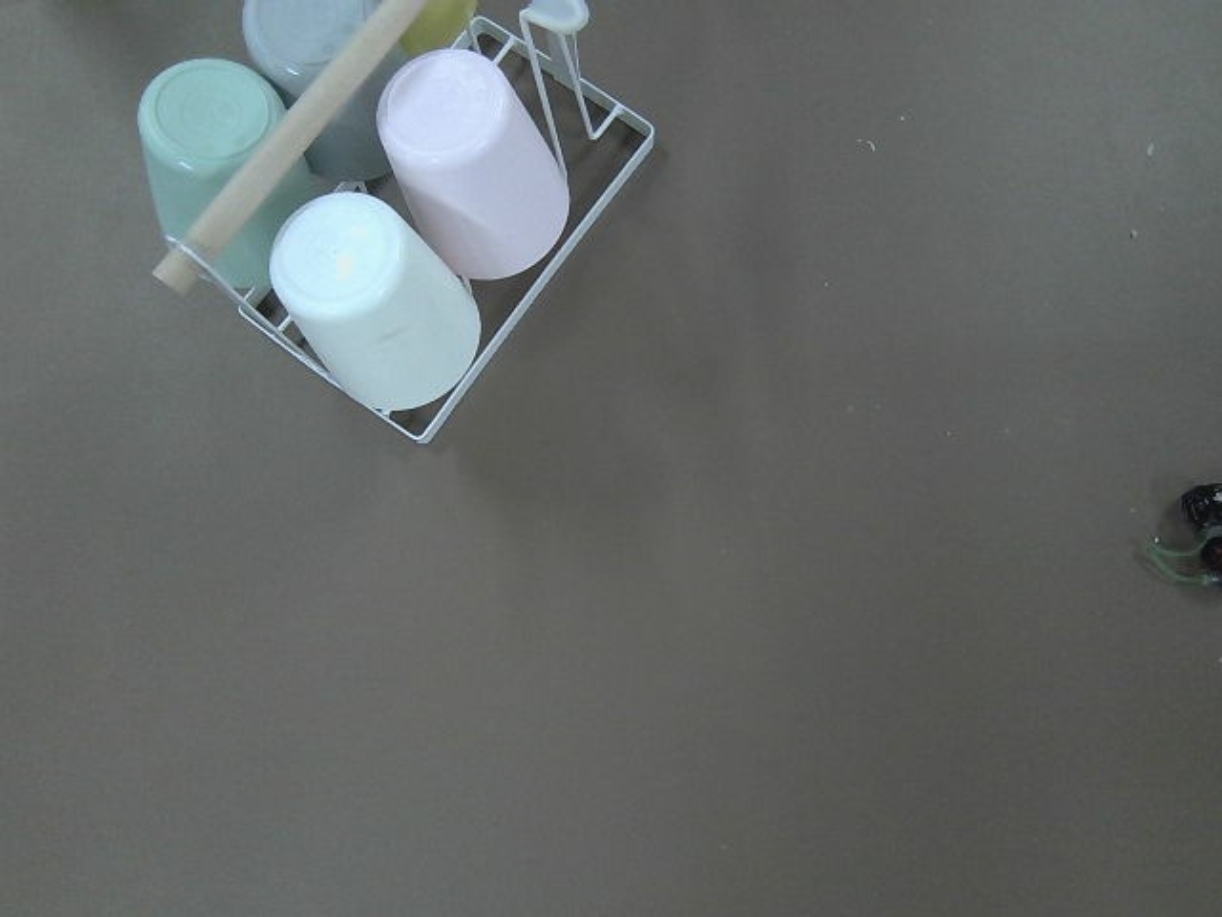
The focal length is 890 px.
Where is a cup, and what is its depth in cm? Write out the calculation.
Pixel: (485, 191)
Opposite edges: (418, 57), (523, 267)
Apparent size = √((523 - 418)² + (267 - 57)²) = 235 px
Physical size ≈ 9.9 cm
Distance from the camera = focal length · physical size / apparent size = 890 · 9.9 / 235 = 37.5 cm
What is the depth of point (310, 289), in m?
0.35
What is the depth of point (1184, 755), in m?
0.46
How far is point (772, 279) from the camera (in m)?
0.51
